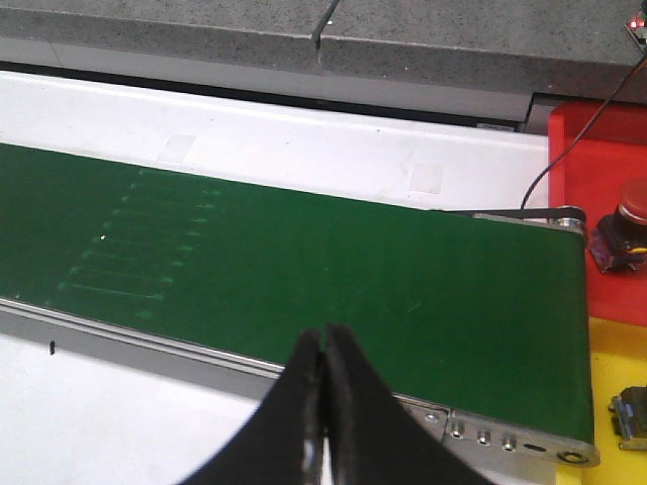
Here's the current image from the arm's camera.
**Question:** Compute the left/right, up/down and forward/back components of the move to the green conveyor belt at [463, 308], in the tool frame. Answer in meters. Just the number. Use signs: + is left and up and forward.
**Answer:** [-0.089, -0.091, 0.190]

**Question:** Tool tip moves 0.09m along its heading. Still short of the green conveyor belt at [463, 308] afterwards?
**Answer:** yes

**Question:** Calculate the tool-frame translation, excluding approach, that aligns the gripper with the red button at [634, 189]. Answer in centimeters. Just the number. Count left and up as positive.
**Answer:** [-22.7, -3.1]

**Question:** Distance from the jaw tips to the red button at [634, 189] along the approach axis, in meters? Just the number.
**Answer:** 0.263

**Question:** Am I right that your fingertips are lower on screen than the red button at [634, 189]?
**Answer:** yes

